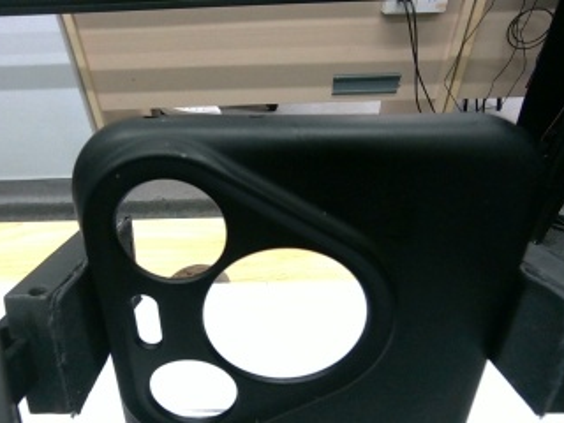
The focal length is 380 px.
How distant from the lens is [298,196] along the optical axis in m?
0.067

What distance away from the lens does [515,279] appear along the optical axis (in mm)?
77

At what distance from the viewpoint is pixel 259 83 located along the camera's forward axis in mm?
1237

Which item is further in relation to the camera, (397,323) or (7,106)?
(7,106)

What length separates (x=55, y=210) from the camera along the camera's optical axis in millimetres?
1339

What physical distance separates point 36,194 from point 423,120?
5.386 ft

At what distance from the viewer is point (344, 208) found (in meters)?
0.068

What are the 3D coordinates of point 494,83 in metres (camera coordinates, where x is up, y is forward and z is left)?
(0.411, 1.274, -0.680)

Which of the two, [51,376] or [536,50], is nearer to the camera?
[51,376]

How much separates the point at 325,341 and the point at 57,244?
24.2 centimetres

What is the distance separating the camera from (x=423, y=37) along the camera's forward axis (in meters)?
1.166

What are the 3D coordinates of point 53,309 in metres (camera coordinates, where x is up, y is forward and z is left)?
(-0.017, 0.063, 0.040)

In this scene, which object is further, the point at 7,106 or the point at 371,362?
the point at 7,106

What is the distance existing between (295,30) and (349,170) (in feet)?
3.927

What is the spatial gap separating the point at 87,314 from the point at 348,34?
1235 millimetres

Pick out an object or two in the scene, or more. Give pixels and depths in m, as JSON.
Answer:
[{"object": "black phone case", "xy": [374, 265], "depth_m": 0.071}]

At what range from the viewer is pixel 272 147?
64 mm

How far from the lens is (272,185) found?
0.066 m
